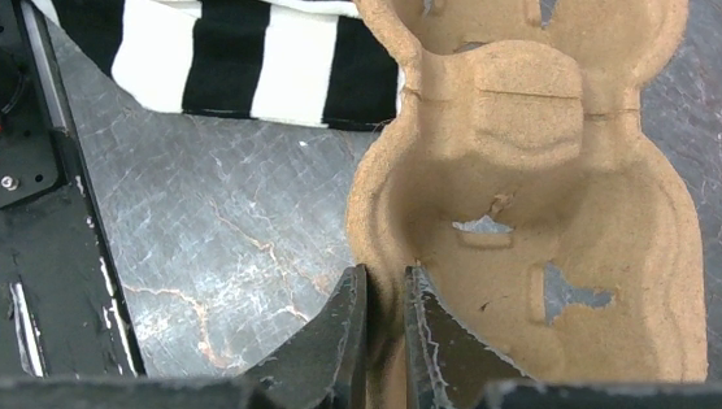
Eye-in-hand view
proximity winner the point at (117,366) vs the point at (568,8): the point at (568,8)
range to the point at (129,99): 454 millimetres
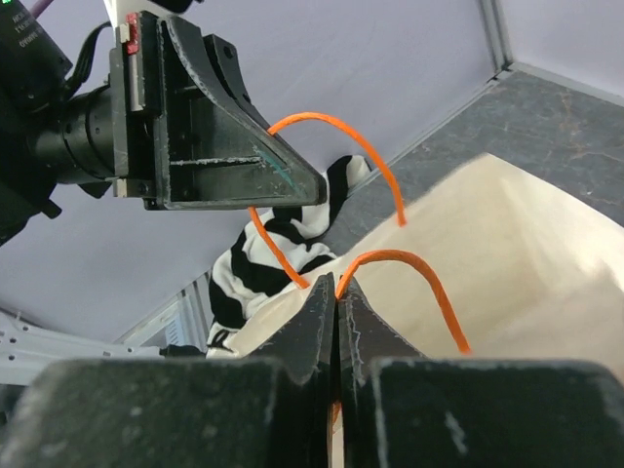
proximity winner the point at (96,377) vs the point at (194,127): the point at (96,377)
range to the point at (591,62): 632 millimetres
